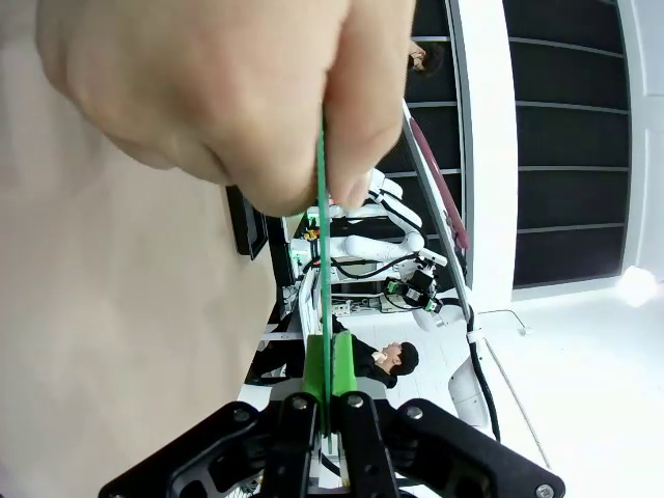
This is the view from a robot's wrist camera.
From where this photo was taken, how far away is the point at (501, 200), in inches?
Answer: 170.2
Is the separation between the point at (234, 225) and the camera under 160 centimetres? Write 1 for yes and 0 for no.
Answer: 1
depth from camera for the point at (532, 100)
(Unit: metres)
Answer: 3.958
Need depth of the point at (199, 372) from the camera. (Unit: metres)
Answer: 0.488
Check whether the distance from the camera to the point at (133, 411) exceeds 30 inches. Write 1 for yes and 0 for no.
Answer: 0
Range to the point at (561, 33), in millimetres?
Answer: 3543
